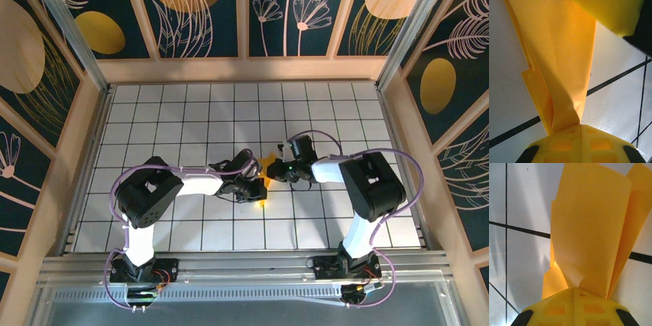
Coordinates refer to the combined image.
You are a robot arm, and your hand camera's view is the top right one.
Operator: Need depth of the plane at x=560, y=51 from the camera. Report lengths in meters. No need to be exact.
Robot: 0.06 m.
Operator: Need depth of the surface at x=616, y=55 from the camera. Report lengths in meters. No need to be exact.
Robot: 0.10 m.
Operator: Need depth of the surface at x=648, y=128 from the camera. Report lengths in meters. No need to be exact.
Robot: 0.19 m.
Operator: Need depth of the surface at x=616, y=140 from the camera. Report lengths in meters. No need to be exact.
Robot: 0.07 m.
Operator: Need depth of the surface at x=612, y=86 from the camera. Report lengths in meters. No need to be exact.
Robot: 0.10 m.
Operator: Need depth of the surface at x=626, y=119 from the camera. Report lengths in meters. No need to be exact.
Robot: 0.14 m.
